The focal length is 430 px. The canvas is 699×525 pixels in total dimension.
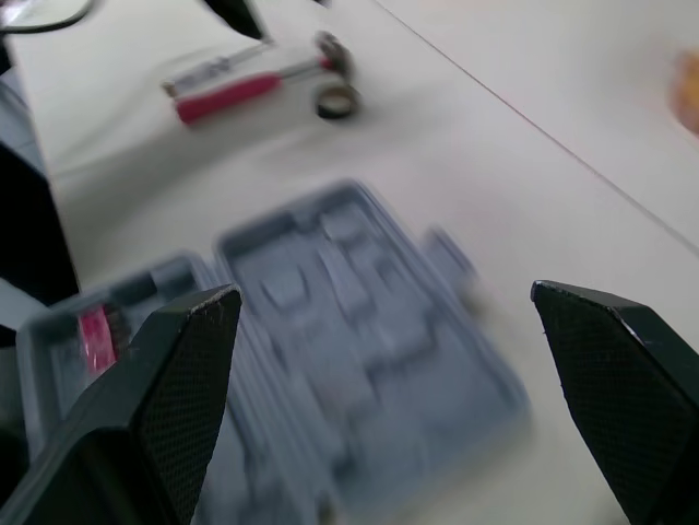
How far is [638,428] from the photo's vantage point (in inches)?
2.60

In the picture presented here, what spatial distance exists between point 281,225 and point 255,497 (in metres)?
0.173

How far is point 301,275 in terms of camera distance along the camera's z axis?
295 mm

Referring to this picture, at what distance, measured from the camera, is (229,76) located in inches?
17.22

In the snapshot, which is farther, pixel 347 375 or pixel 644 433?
pixel 347 375

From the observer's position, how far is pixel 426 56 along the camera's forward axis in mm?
459

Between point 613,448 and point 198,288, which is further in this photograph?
point 198,288

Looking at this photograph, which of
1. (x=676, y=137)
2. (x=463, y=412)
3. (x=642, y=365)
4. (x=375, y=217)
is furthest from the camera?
(x=676, y=137)

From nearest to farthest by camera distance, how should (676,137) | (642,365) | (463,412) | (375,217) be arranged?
(642,365)
(463,412)
(375,217)
(676,137)

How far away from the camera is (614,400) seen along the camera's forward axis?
72 mm

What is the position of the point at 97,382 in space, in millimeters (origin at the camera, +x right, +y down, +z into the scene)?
(-37, 17, 61)

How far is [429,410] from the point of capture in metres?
0.242

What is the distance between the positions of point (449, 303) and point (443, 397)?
5.6cm

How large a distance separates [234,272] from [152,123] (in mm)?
208

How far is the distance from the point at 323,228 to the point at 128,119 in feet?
0.804

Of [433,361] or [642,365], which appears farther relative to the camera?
[433,361]

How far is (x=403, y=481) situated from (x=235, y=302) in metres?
0.163

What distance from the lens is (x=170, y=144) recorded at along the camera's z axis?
38.9 cm

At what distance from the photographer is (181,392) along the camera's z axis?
67 mm

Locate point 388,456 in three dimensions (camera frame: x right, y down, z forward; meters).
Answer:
(0.020, 0.103, 0.228)

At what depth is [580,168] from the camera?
362mm

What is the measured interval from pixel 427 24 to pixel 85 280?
17.20 inches

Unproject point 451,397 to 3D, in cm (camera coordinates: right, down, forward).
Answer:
(5.7, 7.6, 24.5)
